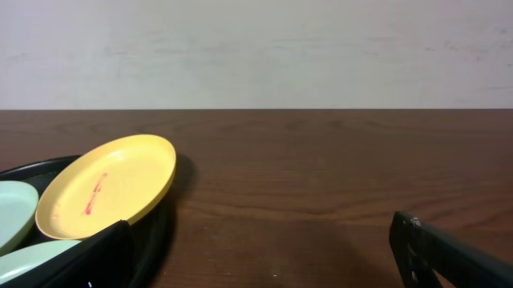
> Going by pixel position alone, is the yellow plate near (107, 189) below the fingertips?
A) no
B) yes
A
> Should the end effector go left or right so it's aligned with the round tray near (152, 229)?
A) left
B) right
A
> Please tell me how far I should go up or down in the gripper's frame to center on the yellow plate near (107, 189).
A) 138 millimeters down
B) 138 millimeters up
A
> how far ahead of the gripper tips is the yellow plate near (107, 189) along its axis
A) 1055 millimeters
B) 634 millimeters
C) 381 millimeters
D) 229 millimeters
D
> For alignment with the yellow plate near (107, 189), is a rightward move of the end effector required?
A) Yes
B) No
B
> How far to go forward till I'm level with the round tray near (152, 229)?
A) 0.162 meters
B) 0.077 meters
A
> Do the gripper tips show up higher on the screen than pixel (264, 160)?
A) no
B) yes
A
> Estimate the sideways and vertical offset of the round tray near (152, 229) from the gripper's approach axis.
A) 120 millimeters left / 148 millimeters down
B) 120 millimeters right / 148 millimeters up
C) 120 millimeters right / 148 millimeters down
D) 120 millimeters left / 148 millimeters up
A
